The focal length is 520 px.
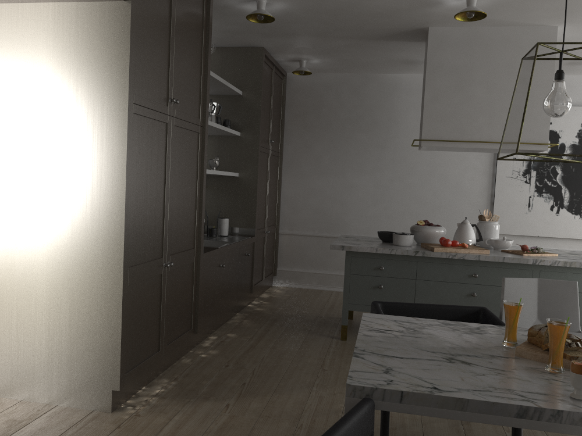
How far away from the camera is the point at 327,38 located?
170 inches

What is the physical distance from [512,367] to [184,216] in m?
2.11

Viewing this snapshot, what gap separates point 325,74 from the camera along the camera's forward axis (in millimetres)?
5613

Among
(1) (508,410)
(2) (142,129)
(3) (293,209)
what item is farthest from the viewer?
(3) (293,209)

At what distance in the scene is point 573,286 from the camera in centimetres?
249

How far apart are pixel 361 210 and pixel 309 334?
202cm

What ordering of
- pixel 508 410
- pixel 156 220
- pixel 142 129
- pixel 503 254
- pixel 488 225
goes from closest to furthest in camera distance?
1. pixel 508 410
2. pixel 142 129
3. pixel 156 220
4. pixel 503 254
5. pixel 488 225

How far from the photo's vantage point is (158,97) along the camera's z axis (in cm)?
274

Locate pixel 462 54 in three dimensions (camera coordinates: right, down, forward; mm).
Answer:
(1275, -1219, 3837)

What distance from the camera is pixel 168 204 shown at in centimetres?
292

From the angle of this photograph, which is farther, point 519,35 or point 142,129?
point 519,35

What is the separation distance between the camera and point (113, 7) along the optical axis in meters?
2.37

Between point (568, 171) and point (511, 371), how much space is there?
4.21 meters

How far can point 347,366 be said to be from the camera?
3.29 m

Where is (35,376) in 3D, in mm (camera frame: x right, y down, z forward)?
(-1257, 784, 2545)

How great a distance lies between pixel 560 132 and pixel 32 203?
15.8 ft

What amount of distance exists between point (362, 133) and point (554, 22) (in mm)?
2262

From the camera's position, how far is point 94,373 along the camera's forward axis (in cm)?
248

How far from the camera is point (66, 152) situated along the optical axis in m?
2.45

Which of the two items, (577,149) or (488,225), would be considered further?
(577,149)

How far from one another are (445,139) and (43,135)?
2750 mm

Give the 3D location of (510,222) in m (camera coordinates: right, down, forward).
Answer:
(2.25, 0.05, 5.29)

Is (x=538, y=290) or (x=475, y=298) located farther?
(x=475, y=298)
